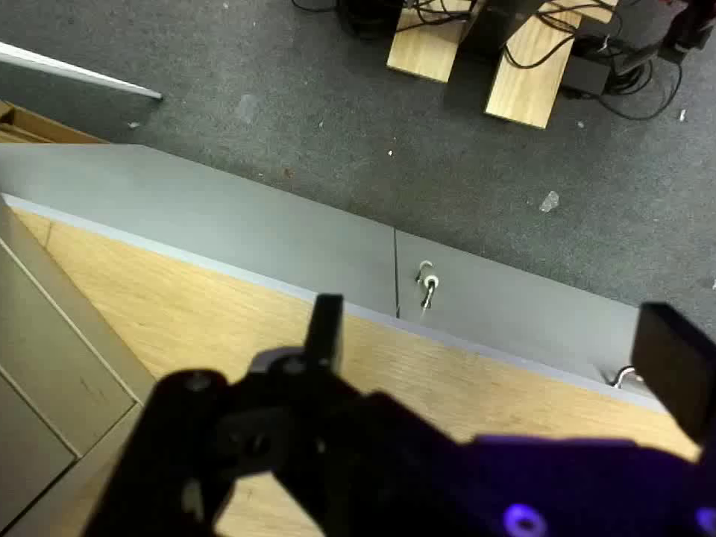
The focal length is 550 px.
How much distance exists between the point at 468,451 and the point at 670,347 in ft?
0.275

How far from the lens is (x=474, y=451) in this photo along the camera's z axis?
8.2cm

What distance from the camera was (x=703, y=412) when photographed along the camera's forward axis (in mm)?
125

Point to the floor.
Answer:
(343, 148)

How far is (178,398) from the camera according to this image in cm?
10.4

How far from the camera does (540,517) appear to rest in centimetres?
6.9

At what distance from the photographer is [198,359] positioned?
0.325 m

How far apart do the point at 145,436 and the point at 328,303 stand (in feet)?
0.216

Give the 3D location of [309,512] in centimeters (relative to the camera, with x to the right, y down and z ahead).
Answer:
(-0.9, 4.9, 10.9)

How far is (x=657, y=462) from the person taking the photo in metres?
0.091

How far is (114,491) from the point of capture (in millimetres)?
83

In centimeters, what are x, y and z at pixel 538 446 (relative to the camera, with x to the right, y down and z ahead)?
(3.2, 3.1, 9.5)

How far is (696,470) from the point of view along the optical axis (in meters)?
0.077
